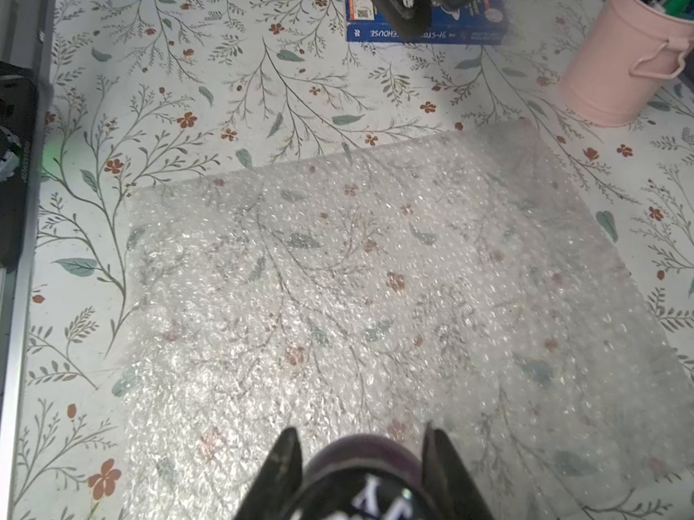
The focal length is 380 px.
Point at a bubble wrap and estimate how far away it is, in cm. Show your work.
Position in the image: (390, 288)
Edge pixels: (135, 381), (652, 316)
Apparent size = √((652 − 135)² + (381 − 316)²) = 521 px
Actual size ≈ 40.0 cm
Distance = focal length × actual size / apparent size = 380 × 40.0 / 521 = 29.2 cm
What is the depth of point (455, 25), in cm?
44.8
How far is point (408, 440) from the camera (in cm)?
25.7
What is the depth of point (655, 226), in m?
0.36
